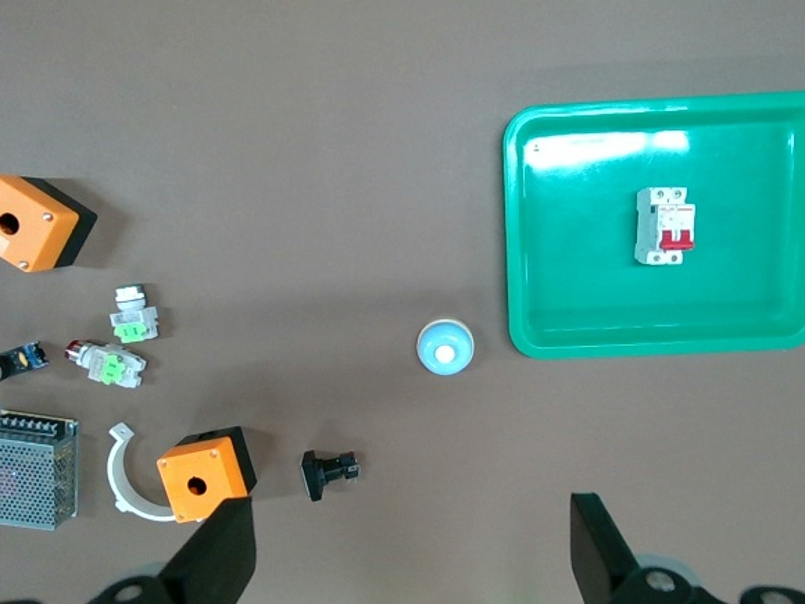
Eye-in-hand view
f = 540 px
1. Held up at the same distance, which would hide a smaller area of the wall behind it, the green tray at pixel <751, 154> or the white rectangular circuit breaker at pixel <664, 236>?
the white rectangular circuit breaker
2. If a report wrongly lists one of the white rectangular circuit breaker or the green tray at pixel <751, 154> as the smaller, which one does it list?
the green tray
